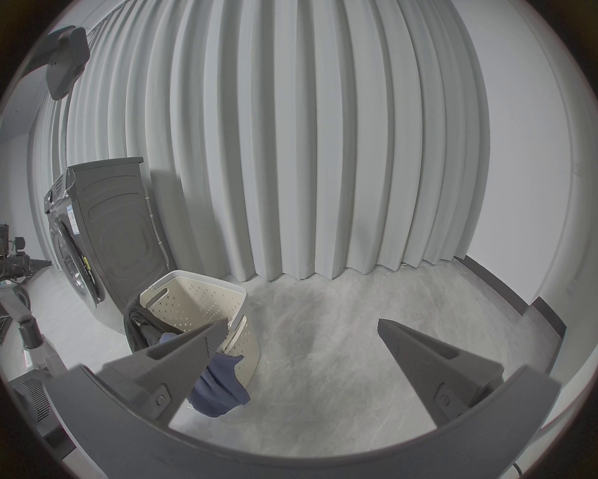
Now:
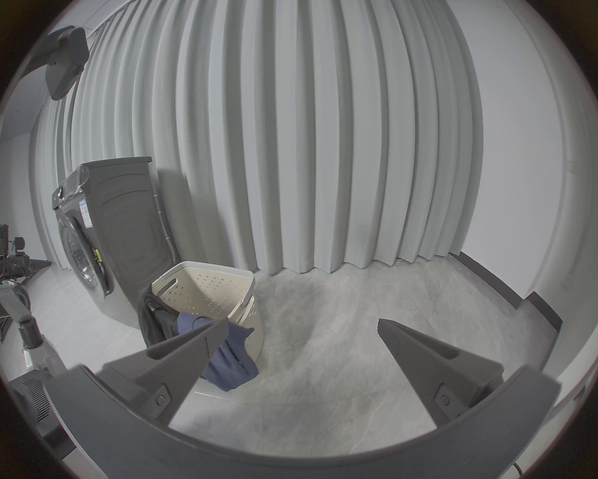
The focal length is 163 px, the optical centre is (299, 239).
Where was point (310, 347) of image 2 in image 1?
[310, 362]
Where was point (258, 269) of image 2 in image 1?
[256, 275]
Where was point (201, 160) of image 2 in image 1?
[195, 160]
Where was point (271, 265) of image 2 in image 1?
[269, 271]
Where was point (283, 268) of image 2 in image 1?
[282, 273]
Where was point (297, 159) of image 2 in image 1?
[297, 158]
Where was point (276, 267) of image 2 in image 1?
[275, 272]
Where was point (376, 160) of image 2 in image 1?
[382, 160]
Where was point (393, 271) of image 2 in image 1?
[397, 276]
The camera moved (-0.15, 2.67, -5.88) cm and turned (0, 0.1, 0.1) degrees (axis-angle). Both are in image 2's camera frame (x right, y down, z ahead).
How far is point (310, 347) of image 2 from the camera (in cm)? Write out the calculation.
In image 1: (310, 362)
Lens distortion: too large to triangulate
Depth by eye ≈ 60.3 cm
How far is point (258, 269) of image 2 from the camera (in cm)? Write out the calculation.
In image 1: (256, 275)
Lens distortion: small
Corrected for the turn = (256, 275) rotated by (0, -0.1, -0.1) degrees = (256, 275)
Shift in y = 275 - 269 = 6 px, too small to triangulate
Depth by eye ≈ 112.0 cm
